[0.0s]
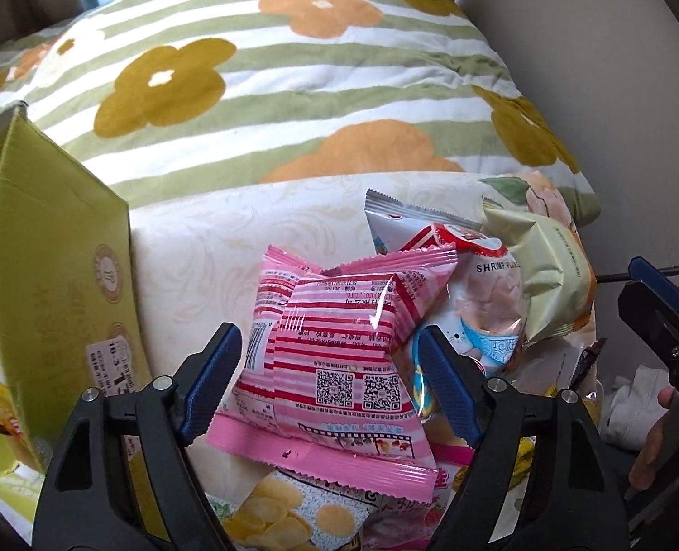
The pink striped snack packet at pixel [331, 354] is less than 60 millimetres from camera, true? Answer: nope
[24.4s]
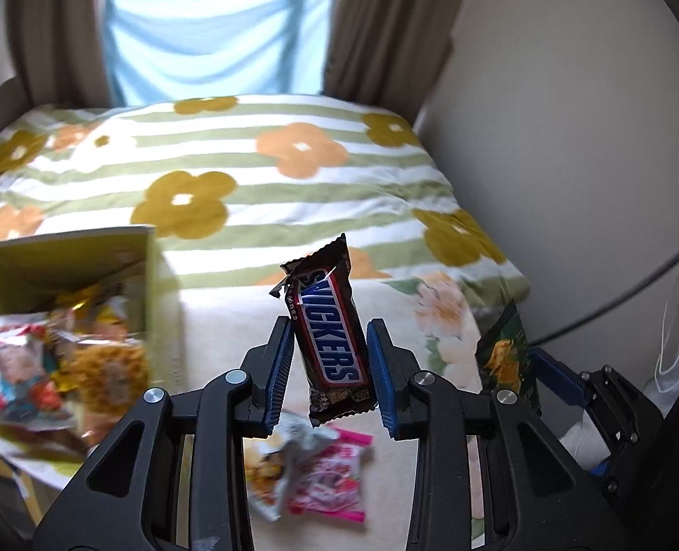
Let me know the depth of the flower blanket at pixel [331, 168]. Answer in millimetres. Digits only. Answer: 773
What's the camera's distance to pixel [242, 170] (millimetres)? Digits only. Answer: 698
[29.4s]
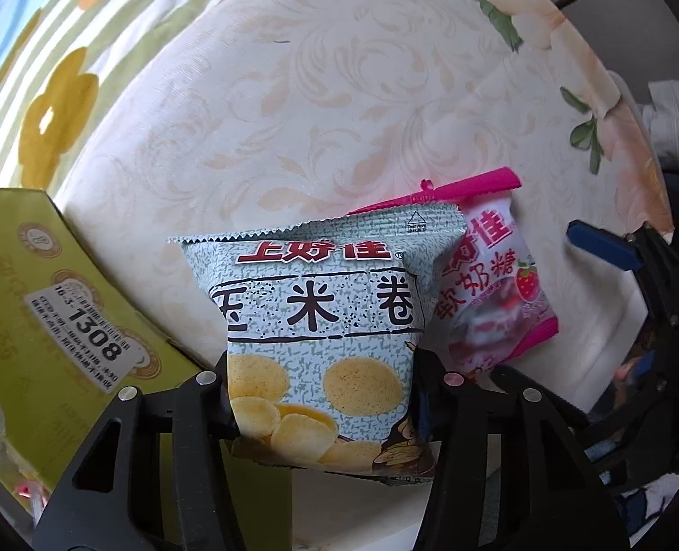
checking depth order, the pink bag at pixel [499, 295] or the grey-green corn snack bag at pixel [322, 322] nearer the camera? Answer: grey-green corn snack bag
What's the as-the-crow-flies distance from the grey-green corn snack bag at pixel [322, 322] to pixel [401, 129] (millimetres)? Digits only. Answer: 106
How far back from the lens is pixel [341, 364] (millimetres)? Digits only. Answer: 78
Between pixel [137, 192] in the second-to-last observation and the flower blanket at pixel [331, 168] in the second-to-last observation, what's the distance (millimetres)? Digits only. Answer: 564
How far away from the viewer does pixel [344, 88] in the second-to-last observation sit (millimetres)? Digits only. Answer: 1015
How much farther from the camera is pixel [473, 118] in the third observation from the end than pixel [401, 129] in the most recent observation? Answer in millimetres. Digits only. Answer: 258
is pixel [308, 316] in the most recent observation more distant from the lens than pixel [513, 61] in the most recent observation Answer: nope
